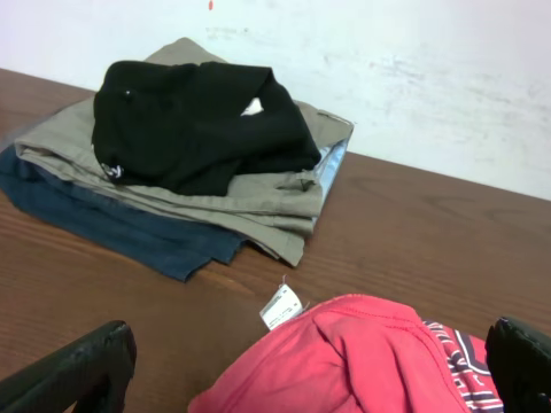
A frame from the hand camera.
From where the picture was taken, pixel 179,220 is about 0.343 meters away.
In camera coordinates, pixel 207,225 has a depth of 0.342 meters.
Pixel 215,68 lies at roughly 0.427 meters from the camera.
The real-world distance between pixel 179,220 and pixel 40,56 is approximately 0.453 meters.
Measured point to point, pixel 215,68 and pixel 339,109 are 0.217 meters apart.
